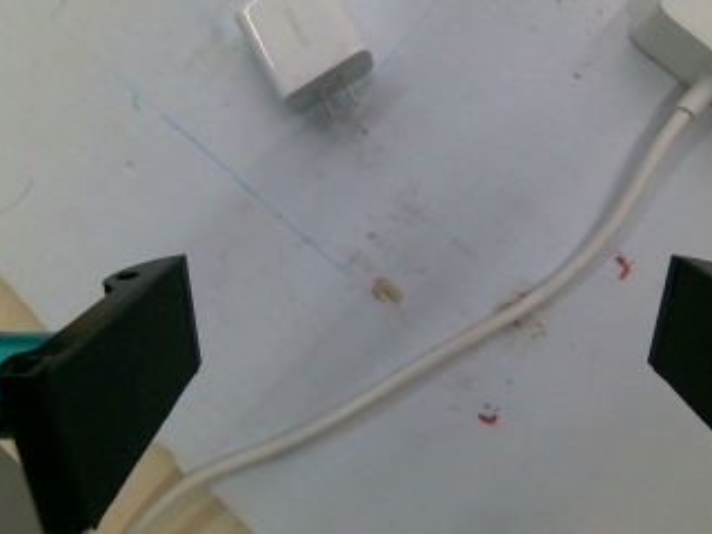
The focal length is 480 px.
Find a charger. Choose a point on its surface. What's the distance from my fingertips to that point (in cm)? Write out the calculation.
Where the fingertips would meet: pixel (424, 294), depth ≈ 11.2 cm
Charger: pixel (310, 47), depth ≈ 21.4 cm
Ahead = object depth − fingertip depth = 21.4 − 11.2 = 10.2 cm
Right of the fingertips ≈ -4.1 cm
Down from the fingertips ≈ -10.4 cm
Total distance = √(ahead² + right² + down²) = √(10.2² + (-4.1)² + (-10.4)²) = 15.1 cm
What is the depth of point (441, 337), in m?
0.233
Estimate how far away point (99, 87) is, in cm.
25.6
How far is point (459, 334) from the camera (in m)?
0.232
